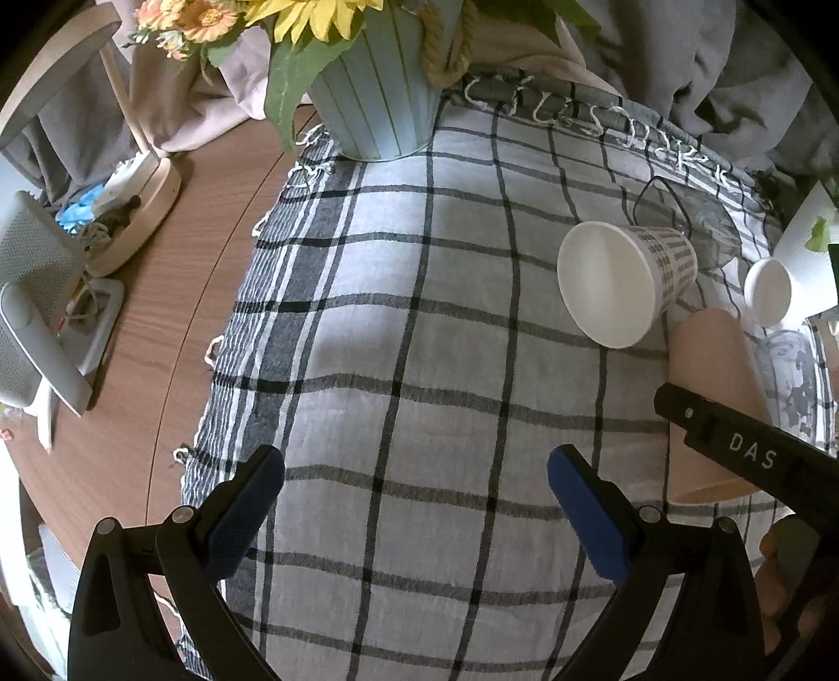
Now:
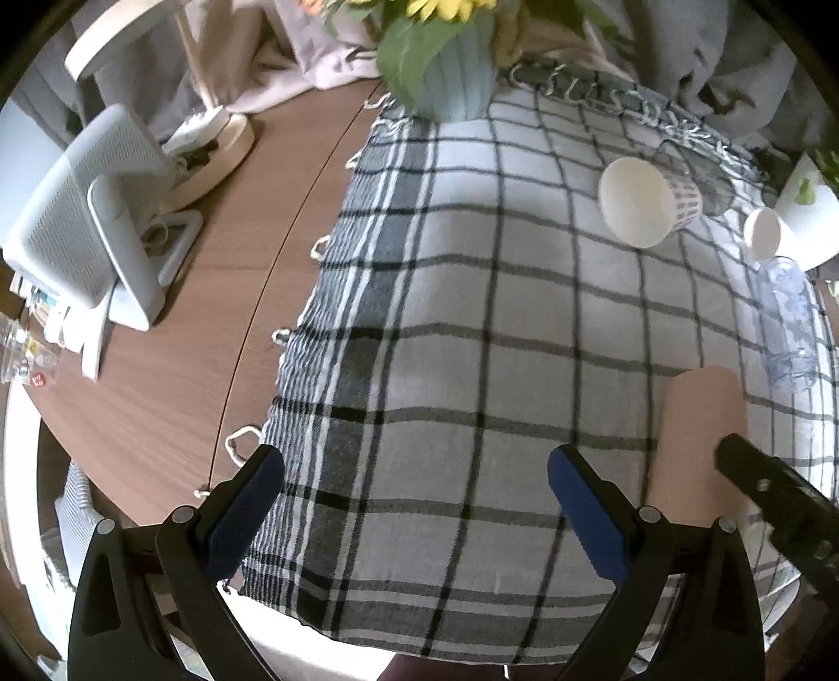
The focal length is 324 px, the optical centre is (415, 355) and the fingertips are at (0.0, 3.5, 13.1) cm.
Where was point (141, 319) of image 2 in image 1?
[73, 410]
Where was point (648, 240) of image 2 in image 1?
[618, 339]
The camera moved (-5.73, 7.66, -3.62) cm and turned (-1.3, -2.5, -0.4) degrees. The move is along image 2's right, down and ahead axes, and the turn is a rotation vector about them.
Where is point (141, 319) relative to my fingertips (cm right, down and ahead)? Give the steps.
Match in image 1: (73, 410)
Lens distortion: too large to triangulate
Depth: about 21.1 cm
Right of the camera: about -24.6 cm
Down from the camera: about -3.2 cm
Offset = (right, down, depth) - fingertips = (-24.6, -3.2, 21.1) - (0.0, 3.5, 13.1) = (-24.6, -6.7, 8.0) cm
Would closing now pinch that exact spot? no
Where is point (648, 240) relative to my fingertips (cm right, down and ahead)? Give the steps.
Match in image 1: (618, 339)
Lens distortion: too large to triangulate
Depth: about 18.9 cm
Right of the camera: about 17.9 cm
Down from the camera: about -8.9 cm
Offset = (right, down, depth) - fingertips = (17.9, -8.9, 18.9) - (0.0, 3.5, 13.1) = (17.9, -12.4, 5.8) cm
Would closing now pinch that exact spot? no
